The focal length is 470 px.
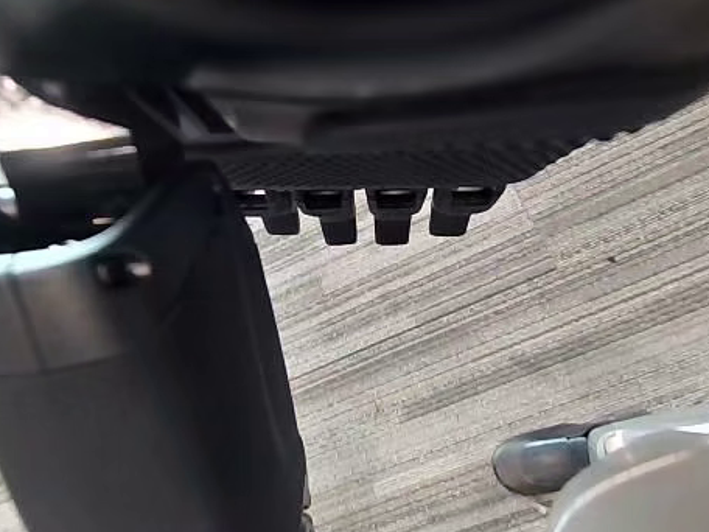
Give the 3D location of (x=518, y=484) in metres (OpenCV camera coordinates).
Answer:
(0.198, 0.263, 0.546)

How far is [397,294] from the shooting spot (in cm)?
66.2

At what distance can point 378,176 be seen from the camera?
0.250 feet

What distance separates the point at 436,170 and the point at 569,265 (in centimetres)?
60.4

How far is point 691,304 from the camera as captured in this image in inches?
22.44

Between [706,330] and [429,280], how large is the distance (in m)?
0.332

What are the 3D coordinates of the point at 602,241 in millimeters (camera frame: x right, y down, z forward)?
(321, -30, 615)

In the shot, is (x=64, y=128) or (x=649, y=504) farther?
(x=649, y=504)

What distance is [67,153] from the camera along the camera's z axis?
44mm

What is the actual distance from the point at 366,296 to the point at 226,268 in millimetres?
619

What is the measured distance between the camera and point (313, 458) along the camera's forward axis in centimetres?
62.3

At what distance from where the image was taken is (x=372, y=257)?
2.257 ft

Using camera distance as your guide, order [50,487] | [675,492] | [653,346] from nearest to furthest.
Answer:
[50,487]
[675,492]
[653,346]

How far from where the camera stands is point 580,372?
57.6 centimetres

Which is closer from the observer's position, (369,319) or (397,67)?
(397,67)

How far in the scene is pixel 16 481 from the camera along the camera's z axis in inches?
1.48

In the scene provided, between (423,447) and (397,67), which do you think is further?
(423,447)

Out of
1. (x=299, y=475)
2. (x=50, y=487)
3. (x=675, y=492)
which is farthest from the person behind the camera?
(x=675, y=492)

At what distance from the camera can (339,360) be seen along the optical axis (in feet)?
2.142

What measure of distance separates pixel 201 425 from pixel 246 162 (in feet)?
0.116

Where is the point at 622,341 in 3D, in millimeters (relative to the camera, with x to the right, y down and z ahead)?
(330, 93, 575)

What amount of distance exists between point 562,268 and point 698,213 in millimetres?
173

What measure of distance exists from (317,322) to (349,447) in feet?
0.590
